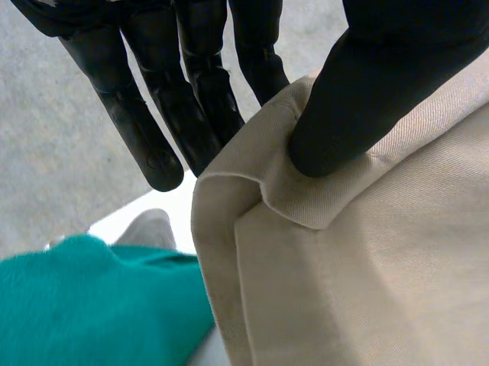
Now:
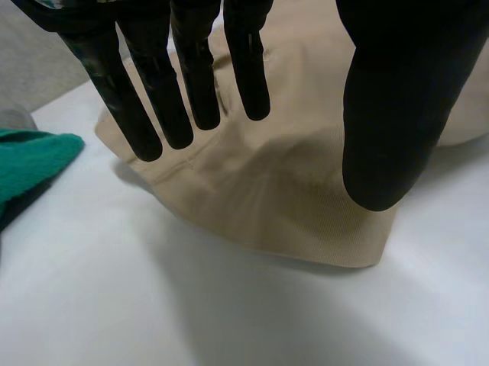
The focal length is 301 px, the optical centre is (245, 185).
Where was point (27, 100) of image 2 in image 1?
[146, 182]
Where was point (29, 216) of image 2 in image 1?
out of view
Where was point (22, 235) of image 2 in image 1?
out of view
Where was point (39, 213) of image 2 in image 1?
out of view
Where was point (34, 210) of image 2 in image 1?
out of view
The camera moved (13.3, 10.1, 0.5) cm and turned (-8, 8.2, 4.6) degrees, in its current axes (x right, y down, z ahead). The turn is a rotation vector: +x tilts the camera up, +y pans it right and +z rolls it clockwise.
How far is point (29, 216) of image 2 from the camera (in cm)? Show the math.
Same point in image 1: out of view, so can't triangulate
Estimated depth ~ 25.4 cm
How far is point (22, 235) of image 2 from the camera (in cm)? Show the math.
Same point in image 1: out of view, so can't triangulate
Estimated depth ~ 24.0 cm
